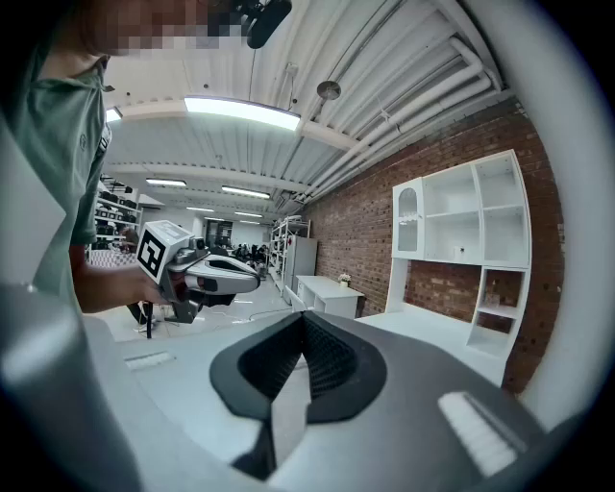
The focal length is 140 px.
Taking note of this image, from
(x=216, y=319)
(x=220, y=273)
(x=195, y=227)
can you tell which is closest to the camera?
(x=220, y=273)

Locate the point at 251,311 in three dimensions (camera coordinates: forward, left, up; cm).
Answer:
(249.3, 104.4, -131.7)

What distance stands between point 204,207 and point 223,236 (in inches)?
51.35

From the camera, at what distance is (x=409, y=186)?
102.3cm

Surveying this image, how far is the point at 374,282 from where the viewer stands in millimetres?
1701

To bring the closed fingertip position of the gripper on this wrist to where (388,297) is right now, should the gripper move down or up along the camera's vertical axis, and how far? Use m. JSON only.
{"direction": "down", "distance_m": 0.443}

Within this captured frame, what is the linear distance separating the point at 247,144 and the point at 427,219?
2.672 m

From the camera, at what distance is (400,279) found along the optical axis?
47.66 inches

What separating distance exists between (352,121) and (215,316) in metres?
3.569

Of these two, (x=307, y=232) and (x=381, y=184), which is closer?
(x=381, y=184)

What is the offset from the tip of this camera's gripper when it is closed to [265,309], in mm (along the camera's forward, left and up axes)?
(2562, 802, -1290)

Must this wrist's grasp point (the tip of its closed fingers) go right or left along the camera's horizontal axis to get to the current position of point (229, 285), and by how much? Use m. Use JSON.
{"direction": "left", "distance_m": 0.101}

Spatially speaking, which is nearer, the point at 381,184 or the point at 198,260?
the point at 198,260

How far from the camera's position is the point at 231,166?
2.769 metres

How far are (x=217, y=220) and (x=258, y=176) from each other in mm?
2813

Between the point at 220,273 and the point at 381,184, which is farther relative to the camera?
the point at 381,184

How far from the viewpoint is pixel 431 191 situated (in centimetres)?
97.5

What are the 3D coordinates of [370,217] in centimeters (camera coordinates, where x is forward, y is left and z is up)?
(186.8, -87.5, 33.9)

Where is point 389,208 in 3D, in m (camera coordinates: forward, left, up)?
(1.572, -0.998, 0.413)

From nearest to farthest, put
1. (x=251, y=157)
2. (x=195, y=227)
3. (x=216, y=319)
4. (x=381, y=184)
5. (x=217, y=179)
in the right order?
1. (x=381, y=184)
2. (x=216, y=319)
3. (x=251, y=157)
4. (x=217, y=179)
5. (x=195, y=227)

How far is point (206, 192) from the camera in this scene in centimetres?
417.9

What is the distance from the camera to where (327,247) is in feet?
9.504

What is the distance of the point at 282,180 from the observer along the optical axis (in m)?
3.321

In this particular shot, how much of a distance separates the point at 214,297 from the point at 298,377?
1.462 metres

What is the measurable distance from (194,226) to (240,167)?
3301 mm

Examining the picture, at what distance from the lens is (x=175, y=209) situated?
4.238 meters

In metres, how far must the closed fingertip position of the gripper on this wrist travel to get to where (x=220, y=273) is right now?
0.136
